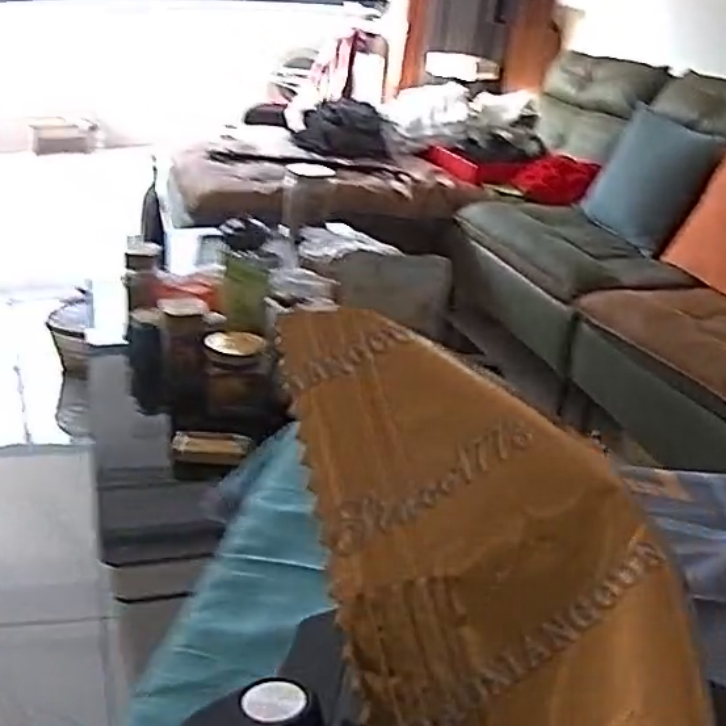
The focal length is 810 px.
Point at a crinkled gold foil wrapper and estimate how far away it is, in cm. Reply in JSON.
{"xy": [504, 605], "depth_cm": 7.2}
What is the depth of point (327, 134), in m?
2.964
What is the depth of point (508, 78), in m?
3.678
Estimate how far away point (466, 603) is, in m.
0.072
